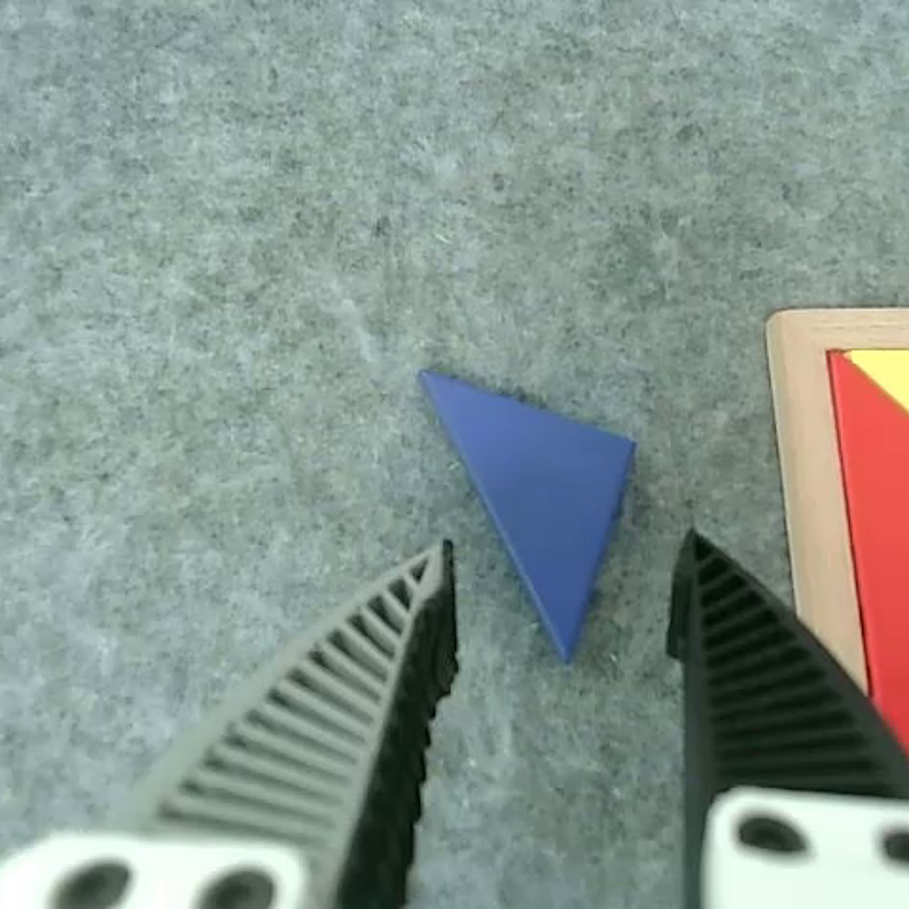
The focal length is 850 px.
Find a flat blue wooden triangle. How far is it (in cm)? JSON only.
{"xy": [540, 493], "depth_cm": 17.5}
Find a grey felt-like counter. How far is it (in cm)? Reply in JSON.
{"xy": [173, 226], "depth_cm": 18.7}
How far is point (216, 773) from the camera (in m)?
0.085
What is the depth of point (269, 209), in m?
0.191
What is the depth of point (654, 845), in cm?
17.2
